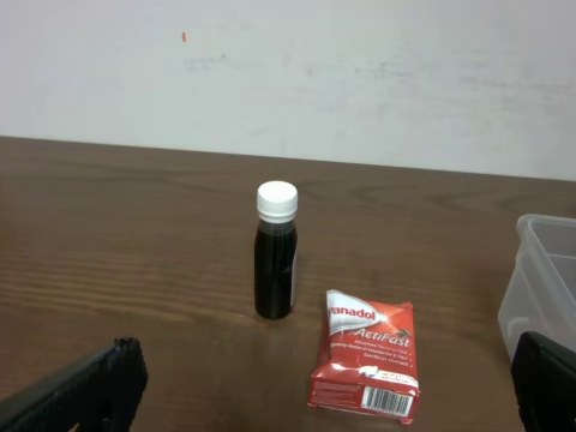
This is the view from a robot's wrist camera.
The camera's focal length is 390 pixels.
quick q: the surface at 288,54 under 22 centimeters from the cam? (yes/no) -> no
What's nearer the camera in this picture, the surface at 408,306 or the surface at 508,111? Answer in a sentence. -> That's the surface at 408,306.
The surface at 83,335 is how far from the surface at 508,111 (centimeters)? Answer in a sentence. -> They're about 57.3 centimeters apart.
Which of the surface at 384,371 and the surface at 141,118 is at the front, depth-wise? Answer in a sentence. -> That's the surface at 384,371.
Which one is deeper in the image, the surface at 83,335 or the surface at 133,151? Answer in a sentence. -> The surface at 133,151 is deeper.
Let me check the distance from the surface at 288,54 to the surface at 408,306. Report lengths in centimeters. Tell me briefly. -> Looks like 37.6 centimeters.
